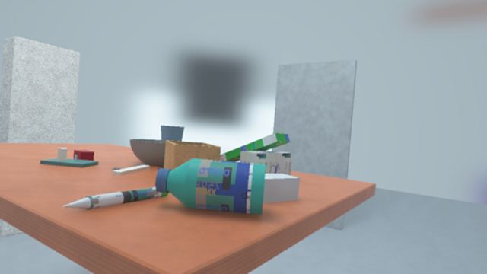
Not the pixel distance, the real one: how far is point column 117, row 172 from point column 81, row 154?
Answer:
18.8 centimeters
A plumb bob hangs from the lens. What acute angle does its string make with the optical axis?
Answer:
89°
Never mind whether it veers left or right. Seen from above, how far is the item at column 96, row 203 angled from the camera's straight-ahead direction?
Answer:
34°
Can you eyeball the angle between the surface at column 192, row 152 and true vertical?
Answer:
0°
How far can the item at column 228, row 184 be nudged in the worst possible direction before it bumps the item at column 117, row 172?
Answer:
21.2 centimeters
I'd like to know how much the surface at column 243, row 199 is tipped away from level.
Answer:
73°
